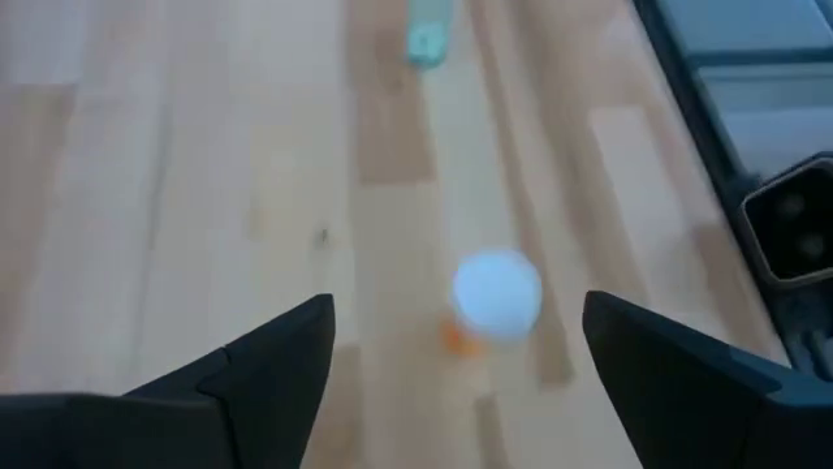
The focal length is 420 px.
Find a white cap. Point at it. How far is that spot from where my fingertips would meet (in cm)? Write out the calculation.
Where the fingertips would meet: at (459, 312), depth ≈ 11.0 cm
White cap: at (496, 278), depth ≈ 12.2 cm
Forward = object depth - fingertip depth = 12.2 - 11.0 = 1.2 cm
Right of the fingertips ≈ 1.2 cm
Down from the fingertips ≈ -0.8 cm
Total distance = √(forward² + right² + down²) = √(1.2² + 1.2² + (-0.8)²) = 1.9 cm
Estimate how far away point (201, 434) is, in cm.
5.4
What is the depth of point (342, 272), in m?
0.184
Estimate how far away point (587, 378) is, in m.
0.173
